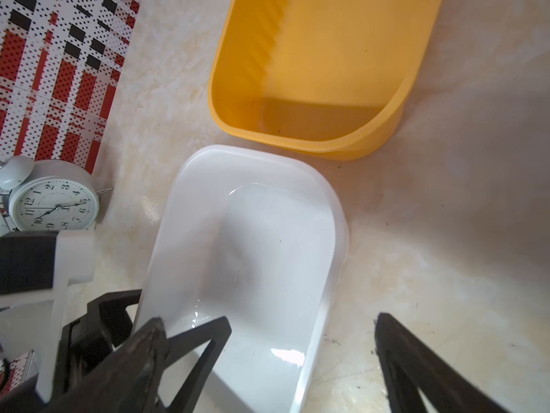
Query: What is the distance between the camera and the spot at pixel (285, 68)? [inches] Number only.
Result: 9.8
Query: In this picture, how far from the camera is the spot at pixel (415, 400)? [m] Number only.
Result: 0.082
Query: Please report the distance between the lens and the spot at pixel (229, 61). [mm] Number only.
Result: 214
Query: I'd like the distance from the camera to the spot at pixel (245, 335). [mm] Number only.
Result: 229
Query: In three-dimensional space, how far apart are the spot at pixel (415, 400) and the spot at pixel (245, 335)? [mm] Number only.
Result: 177
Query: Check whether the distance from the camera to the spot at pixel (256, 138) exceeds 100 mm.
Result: Yes.
